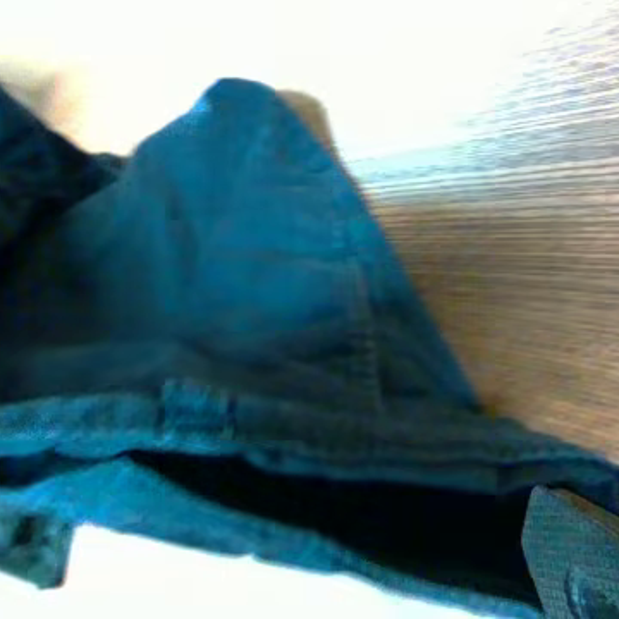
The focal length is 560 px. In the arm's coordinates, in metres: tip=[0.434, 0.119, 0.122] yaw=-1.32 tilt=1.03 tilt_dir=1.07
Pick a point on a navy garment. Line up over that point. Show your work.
Navy garment: pixel (219, 334)
Going straight down, the gripper lands at: (590, 471)
Gap right in the image ≈ -0.143 m
Gap up in the image ≈ 0.055 m
Image right, in the arm's axes = (cos(yaw), sin(yaw)) = (cos(-1.32), sin(-1.32)) = (0.248, -0.969)
Image up, in the arm's axes = (-sin(yaw), cos(yaw)) = (0.969, 0.248)
Move = gap right × image right + gap up × image up = -0.143 × (0.248, -0.969) + 0.055 × (0.969, 0.248) = (0.018, 0.152) m
Goal = tip + move = (0.434, 0.119) + (0.018, 0.152) = (0.452, 0.271) m
Length of the move = √(0.018² + 0.152²) = 0.153 m
Lined up already (within 0.02 m)? 0.153 ≥ 0.02, so no
